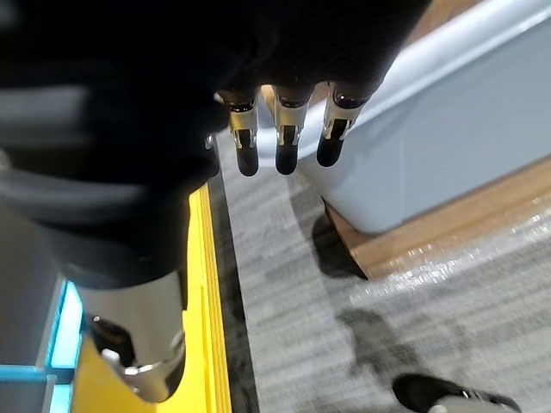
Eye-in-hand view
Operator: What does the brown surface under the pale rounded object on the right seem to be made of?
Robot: It seems to be made of wood or a wood-look board.
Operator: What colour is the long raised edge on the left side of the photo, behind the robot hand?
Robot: It is bright yellow.
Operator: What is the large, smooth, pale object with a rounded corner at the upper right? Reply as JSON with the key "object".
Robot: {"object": "tub"}
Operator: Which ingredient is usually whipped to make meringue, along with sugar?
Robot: Egg whites
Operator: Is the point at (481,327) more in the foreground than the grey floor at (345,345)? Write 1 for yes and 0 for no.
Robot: 1
